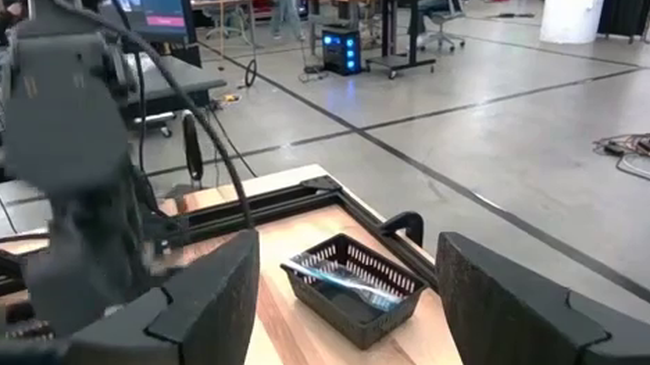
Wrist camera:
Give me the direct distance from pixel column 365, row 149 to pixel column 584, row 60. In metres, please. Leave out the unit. 3.52
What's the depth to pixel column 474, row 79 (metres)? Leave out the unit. 4.76
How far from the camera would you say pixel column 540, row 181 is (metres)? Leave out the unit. 2.74
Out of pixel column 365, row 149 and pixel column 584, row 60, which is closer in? pixel column 365, row 149
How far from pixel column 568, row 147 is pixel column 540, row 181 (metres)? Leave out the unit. 0.61
